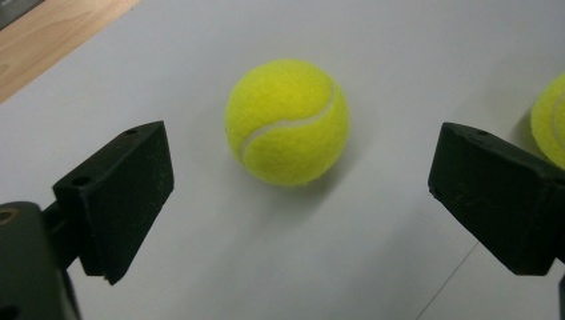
What's the range from the camera to the spot at pixel (303, 267)?
(A) 9 cm
(B) 52 cm
(C) 29 cm
(D) 16 cm
D
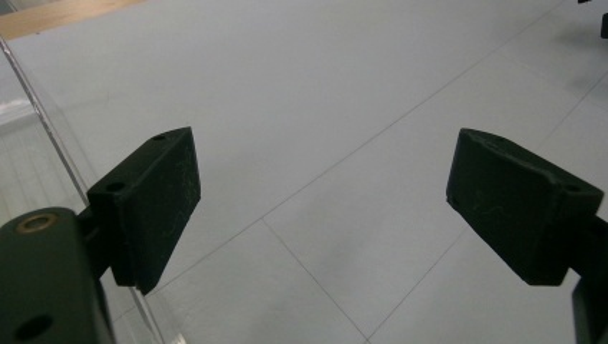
What's the range from the camera to the spot at pixel (240, 215)?
(A) 6 cm
(B) 3 cm
(C) 11 cm
(D) 20 cm
D
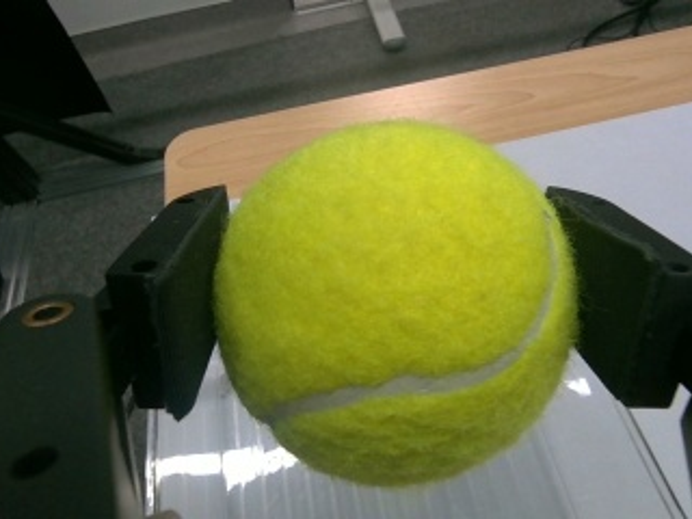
What's the range from the camera to the spot at pixel (308, 435)?
(A) 8 cm
(B) 24 cm
(C) 14 cm
A
